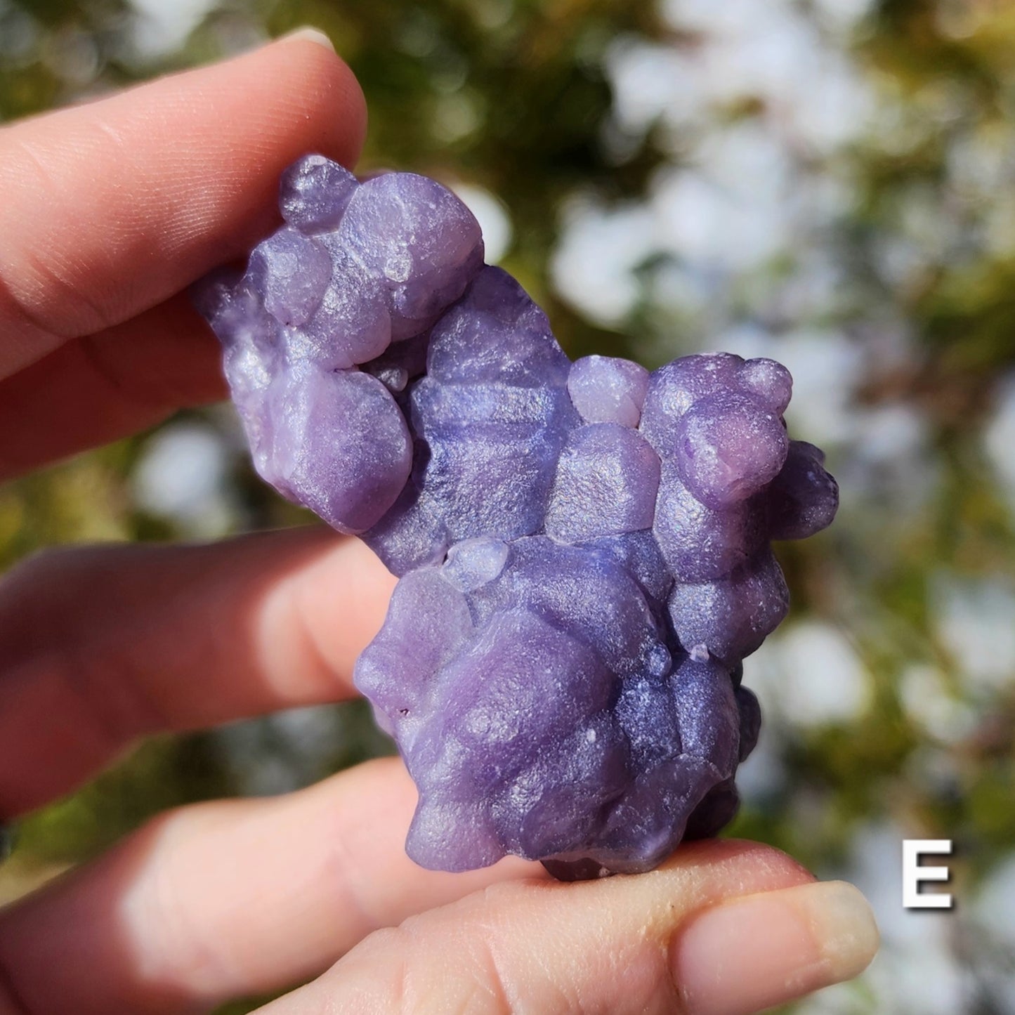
the grape agate specimen measured length: 5.4 centimeters.
the grape agate specimen breadth: 3.6 centimeters.
